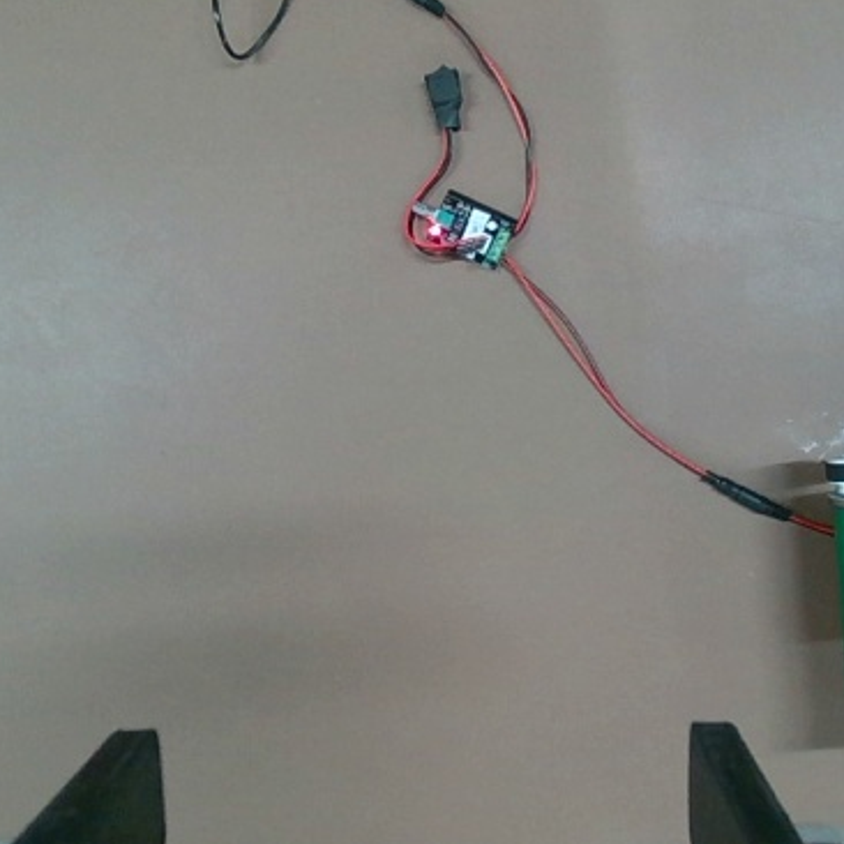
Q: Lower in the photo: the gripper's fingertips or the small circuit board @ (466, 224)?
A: the gripper's fingertips
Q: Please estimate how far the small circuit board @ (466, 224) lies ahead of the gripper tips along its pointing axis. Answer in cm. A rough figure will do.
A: 41 centimetres
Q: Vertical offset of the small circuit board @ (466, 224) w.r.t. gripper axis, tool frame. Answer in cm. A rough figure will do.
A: up 14 centimetres
